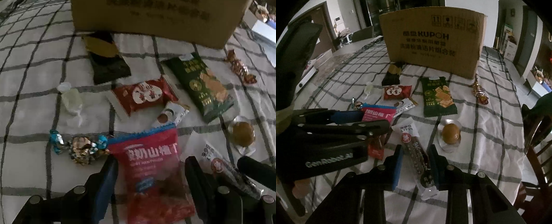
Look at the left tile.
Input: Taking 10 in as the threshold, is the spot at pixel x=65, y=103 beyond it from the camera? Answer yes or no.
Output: No.
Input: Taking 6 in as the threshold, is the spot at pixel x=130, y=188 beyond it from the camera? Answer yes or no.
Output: No.
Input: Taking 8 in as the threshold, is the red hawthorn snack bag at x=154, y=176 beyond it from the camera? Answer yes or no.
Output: No.
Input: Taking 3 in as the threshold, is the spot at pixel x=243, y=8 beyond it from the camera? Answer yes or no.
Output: Yes.
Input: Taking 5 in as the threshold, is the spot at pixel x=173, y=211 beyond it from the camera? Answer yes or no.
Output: No.
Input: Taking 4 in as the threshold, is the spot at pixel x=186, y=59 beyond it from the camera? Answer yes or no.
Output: Yes.
